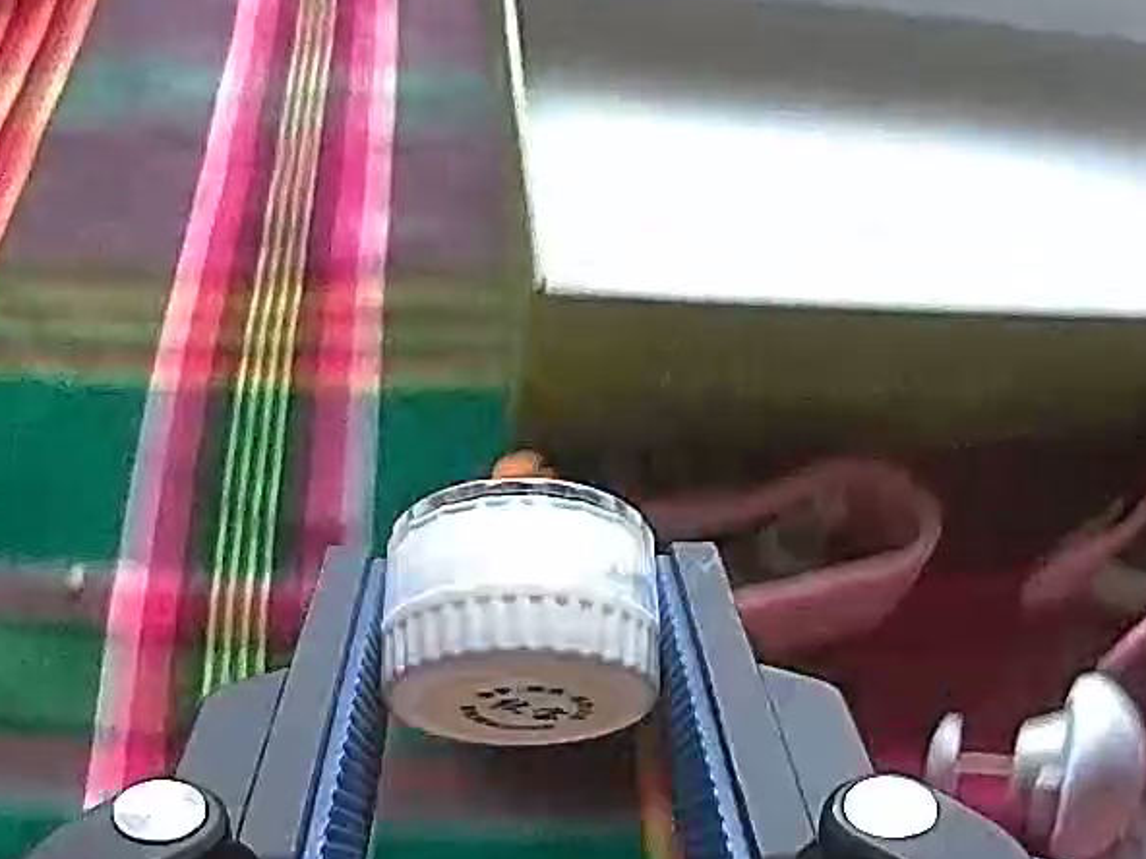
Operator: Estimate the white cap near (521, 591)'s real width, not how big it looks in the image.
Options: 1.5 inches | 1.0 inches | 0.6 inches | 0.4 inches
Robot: 1.0 inches
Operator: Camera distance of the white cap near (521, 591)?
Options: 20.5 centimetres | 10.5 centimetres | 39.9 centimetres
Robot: 10.5 centimetres
